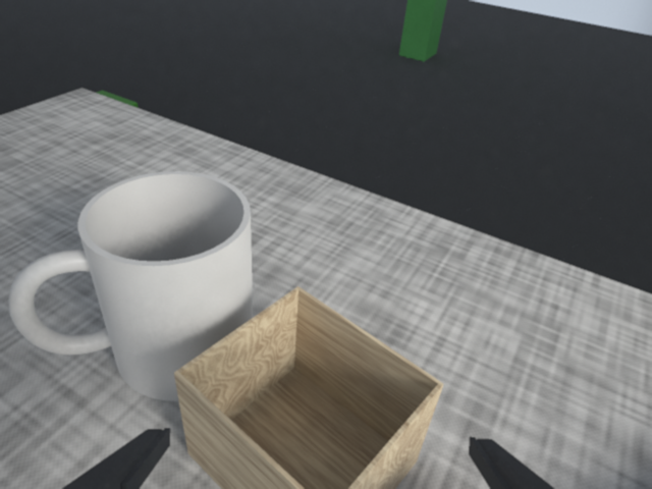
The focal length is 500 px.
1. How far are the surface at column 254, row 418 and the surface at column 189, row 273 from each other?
8.9 cm
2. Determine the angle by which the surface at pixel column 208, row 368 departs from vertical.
0°
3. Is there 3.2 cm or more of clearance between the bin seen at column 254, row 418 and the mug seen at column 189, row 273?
no
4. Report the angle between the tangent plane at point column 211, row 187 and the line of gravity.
0°
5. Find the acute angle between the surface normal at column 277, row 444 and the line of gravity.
0°
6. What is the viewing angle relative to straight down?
52°
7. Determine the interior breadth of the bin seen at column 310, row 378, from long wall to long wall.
6.9 cm
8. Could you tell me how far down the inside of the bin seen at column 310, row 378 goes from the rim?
6.0 cm
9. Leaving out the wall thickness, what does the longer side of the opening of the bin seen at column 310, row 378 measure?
7.9 cm
